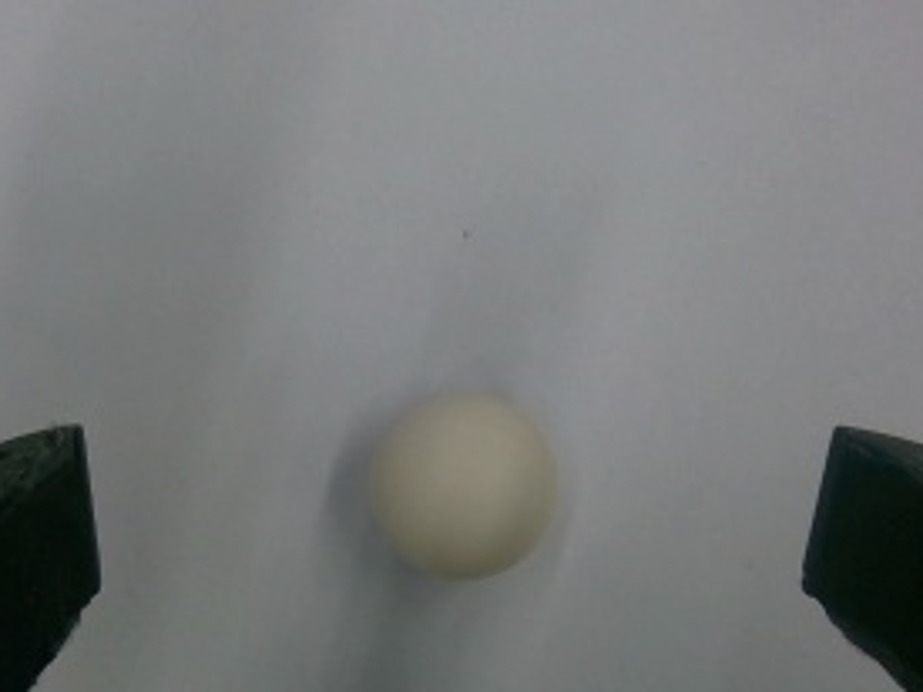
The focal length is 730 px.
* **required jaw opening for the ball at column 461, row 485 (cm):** 4
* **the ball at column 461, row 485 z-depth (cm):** 14
